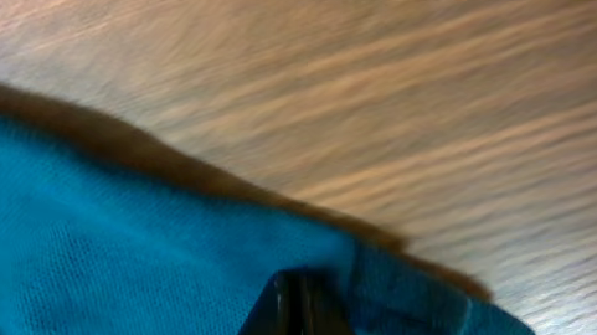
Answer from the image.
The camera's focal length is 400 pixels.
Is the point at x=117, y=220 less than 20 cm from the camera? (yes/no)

Yes.

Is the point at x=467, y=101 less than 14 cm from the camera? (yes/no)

Yes.

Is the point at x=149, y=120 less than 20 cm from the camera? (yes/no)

Yes.

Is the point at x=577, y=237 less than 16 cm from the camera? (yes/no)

Yes.

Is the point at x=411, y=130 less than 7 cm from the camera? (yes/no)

No.

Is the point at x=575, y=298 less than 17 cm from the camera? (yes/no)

Yes.

